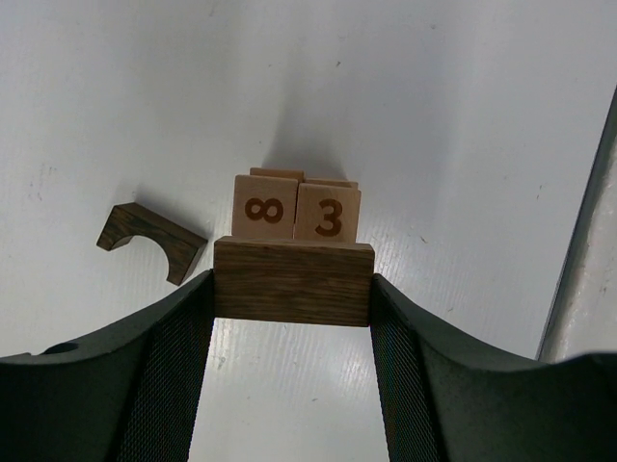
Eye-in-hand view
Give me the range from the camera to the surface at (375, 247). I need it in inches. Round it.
11 in
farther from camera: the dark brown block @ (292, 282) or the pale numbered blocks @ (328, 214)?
The pale numbered blocks
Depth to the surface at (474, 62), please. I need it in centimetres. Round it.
26 cm
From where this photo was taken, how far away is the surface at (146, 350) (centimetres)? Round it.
8 cm
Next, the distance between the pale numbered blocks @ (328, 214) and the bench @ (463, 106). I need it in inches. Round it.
6 in
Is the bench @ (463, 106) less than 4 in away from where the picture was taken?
No
